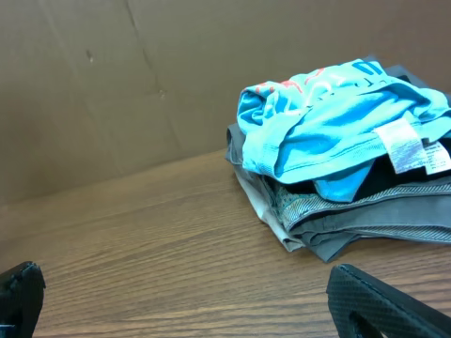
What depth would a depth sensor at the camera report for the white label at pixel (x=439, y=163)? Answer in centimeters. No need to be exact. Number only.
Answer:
27
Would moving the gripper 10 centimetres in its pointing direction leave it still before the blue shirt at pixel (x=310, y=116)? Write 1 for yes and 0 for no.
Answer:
1
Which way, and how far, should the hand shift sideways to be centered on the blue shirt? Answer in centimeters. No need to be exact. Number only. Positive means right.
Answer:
+12
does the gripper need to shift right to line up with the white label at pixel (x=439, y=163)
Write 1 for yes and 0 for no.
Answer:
1
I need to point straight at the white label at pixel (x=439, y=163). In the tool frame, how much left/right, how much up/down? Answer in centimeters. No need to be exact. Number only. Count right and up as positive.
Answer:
(+23, -4)
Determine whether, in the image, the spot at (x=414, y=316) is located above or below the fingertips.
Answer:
below
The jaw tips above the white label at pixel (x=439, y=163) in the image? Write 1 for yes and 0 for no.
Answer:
0
